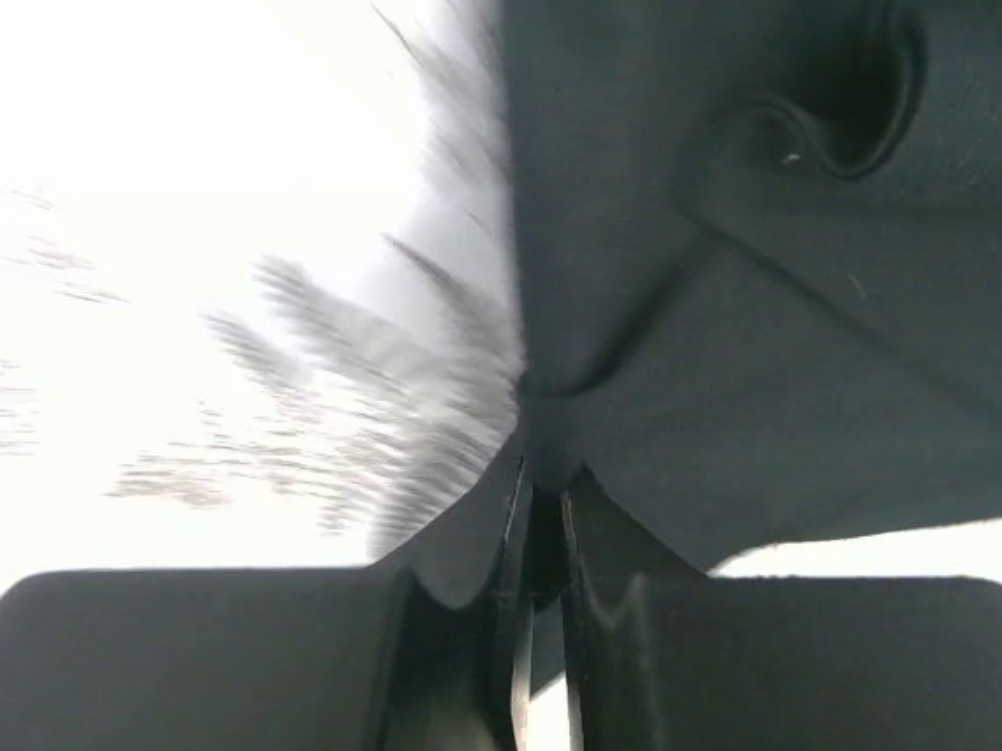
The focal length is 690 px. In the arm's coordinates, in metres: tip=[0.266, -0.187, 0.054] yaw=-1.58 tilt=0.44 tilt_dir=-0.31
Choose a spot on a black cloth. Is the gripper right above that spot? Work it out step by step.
Black cloth: pixel (818, 183)
Going straight down, the gripper lands at: (530, 401)
Gap right in the picture: about 0.061 m
Gap up in the picture: about 0.054 m
Picture right, in the arm's axes = (cos(yaw), sin(yaw)) = (cos(-1.58), sin(-1.58)) = (-0.009, -1.000)
Picture up, in the arm's axes = (-sin(yaw), cos(yaw)) = (1.000, -0.009)
Move = gap right * picture right + gap up * picture up = 0.061 * (-0.009, -1.000) + 0.054 * (1.000, -0.009) = (0.053, -0.061) m
Target = tip + move = (0.266, -0.187) + (0.053, -0.061) = (0.319, -0.248) m
Length of the move = sqrt(0.053^2 + (-0.061)^2) = 0.081 m
Lined up (within 0.02 m)? 0.081 >= 0.02, so no
